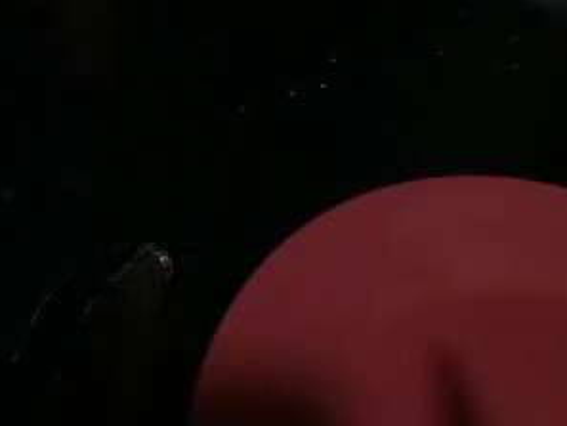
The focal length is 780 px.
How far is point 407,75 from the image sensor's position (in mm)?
343

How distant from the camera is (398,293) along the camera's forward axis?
22.9cm

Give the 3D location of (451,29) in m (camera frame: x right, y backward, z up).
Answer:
(0.086, -0.386, 0.094)

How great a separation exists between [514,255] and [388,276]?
49mm

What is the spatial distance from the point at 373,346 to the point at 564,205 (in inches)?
3.58

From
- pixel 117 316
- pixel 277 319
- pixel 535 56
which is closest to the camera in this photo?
pixel 117 316

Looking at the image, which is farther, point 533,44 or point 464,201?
point 533,44

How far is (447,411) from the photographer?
0.675 feet

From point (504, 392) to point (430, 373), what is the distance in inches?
0.87

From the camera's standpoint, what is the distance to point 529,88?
356mm

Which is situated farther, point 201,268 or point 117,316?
point 201,268

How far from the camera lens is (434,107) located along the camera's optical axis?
32.8 centimetres

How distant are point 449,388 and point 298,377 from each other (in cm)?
4.6

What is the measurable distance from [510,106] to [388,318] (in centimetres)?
16.0

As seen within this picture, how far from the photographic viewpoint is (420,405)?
20.5 cm

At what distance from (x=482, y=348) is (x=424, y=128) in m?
0.115

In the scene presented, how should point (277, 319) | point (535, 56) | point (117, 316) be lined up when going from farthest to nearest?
1. point (535, 56)
2. point (277, 319)
3. point (117, 316)

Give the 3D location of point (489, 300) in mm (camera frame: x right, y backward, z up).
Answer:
(65, -240, -28)

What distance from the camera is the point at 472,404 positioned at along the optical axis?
0.687 feet

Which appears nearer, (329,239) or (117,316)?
(117,316)

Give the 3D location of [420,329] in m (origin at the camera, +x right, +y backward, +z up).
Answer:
(0.041, -0.226, -0.034)

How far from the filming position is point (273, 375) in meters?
0.190

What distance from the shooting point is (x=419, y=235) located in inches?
9.44
